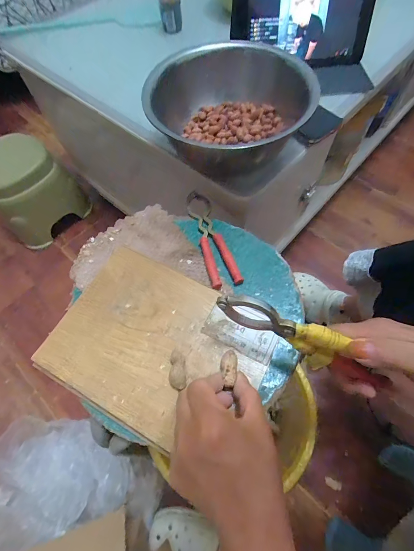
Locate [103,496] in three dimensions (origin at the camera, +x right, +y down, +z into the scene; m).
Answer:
(-0.189, 0.406, 0.507)

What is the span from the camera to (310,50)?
513 mm

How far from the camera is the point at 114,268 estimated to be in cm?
34.6

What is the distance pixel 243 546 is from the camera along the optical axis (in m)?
0.19

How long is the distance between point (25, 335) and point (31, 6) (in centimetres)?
129.0

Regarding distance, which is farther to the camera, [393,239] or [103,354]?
[393,239]

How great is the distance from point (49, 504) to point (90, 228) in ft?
2.51

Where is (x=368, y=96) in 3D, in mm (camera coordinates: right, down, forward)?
(299, -332, 513)

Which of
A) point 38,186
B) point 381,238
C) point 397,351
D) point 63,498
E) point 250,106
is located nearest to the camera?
point 397,351

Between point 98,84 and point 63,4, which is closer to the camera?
point 98,84

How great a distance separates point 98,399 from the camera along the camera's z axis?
0.912ft

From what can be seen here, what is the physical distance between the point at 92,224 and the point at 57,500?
2.529 ft

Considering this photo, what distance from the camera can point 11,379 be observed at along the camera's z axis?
0.78m

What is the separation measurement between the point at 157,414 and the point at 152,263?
171 mm

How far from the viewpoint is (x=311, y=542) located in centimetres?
56.8

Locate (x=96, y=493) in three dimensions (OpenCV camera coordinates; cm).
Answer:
(-20.3, 40.3, 51.1)

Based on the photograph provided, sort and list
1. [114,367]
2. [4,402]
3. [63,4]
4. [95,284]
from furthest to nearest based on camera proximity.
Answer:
1. [63,4]
2. [4,402]
3. [95,284]
4. [114,367]

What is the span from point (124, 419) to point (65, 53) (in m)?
0.93

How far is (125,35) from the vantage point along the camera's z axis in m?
0.70

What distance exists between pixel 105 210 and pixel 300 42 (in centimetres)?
74.8

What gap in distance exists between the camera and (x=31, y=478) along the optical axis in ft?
1.63

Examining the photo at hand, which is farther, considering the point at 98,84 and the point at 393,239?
the point at 393,239

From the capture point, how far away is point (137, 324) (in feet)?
1.02
